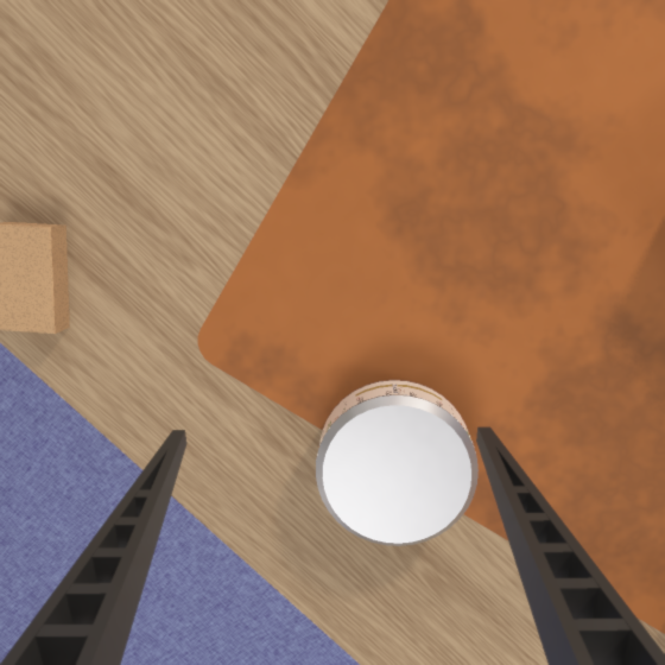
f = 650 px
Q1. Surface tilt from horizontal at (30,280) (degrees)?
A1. 0 deg

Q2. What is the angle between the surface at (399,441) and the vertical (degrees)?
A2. 90 deg

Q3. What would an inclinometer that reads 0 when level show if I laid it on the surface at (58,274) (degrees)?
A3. 89 deg

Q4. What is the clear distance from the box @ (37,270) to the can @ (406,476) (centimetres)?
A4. 15.4cm

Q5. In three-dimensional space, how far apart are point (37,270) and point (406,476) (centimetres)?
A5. 22.2cm

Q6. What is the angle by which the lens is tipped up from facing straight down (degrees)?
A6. 13 deg

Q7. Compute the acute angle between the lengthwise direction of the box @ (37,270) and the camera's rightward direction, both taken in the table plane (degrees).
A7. 87 deg

